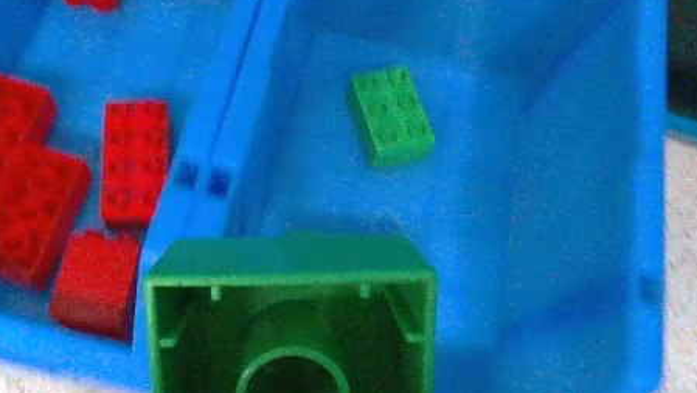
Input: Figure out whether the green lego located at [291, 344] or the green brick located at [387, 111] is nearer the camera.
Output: green lego
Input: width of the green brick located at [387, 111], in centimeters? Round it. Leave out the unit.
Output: 4
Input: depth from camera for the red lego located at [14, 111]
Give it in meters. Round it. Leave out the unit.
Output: 0.30
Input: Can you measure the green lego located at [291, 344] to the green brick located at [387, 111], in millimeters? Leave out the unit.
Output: 262
